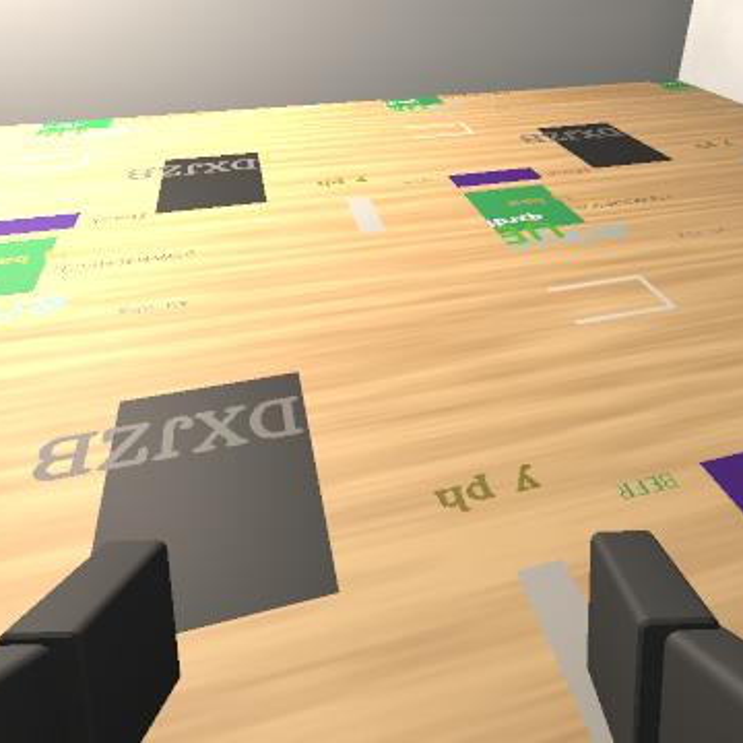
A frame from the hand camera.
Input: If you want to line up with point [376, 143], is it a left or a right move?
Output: Left.
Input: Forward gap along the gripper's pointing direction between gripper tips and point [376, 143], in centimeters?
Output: 28.1 cm.
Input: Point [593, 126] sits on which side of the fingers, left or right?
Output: Right.
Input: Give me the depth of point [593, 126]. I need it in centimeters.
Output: 38.7 cm.
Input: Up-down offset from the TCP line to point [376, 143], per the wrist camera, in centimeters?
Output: Up: 11.7 cm.
